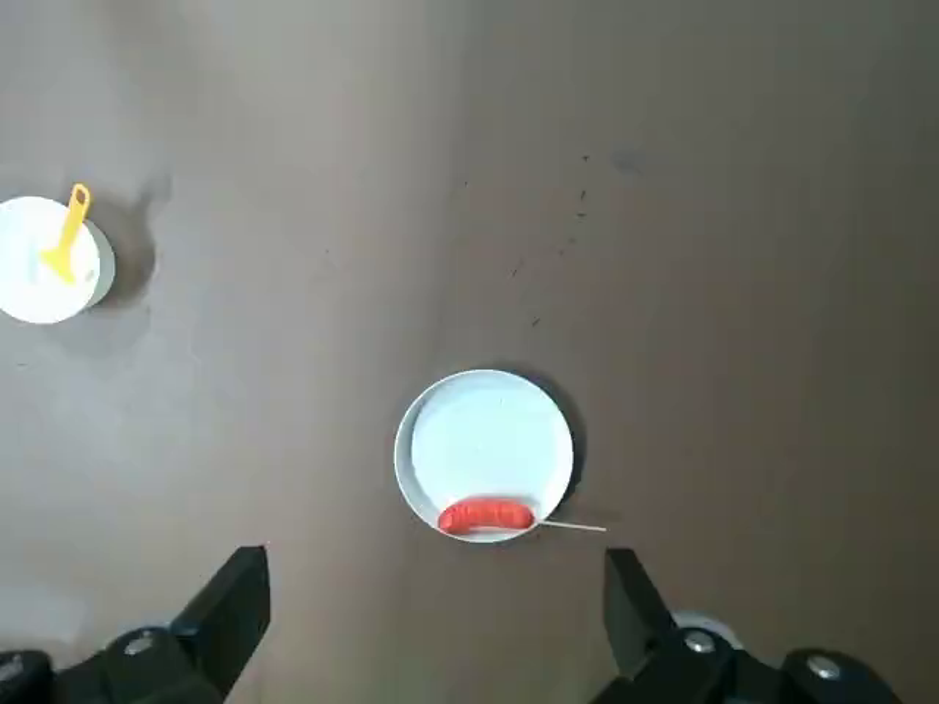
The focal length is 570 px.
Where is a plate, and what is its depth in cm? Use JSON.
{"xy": [484, 433], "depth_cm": 59.5}
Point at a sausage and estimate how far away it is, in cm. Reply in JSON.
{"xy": [484, 512], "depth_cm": 58.2}
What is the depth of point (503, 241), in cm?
57.6
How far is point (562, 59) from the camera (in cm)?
55.5
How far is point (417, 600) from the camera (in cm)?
62.2
